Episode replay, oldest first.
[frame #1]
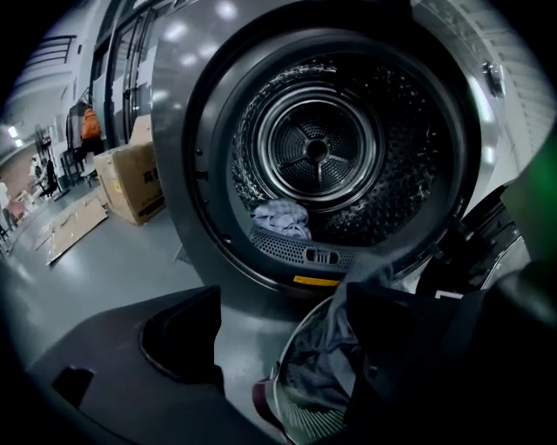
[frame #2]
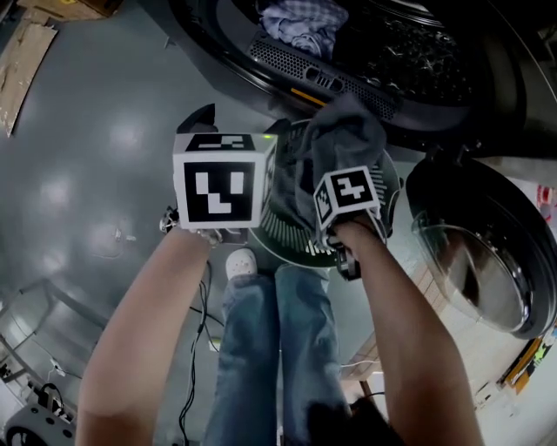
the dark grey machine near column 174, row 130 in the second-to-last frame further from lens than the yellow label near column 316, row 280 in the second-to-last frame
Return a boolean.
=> False
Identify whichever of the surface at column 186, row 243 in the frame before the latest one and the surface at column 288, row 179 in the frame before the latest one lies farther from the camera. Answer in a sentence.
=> The surface at column 288, row 179 in the frame before the latest one is the farther one.
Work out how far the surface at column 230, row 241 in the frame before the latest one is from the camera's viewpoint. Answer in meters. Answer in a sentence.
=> It's roughly 0.219 m from the lens.
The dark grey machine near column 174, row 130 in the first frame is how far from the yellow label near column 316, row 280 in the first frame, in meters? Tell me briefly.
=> approx 0.345 m
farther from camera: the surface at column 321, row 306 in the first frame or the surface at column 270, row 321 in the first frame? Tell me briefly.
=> the surface at column 270, row 321 in the first frame
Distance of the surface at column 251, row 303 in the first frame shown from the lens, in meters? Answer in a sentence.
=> Its depth is about 0.335 m.
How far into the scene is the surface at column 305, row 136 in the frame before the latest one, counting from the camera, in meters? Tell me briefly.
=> About 0.490 m.
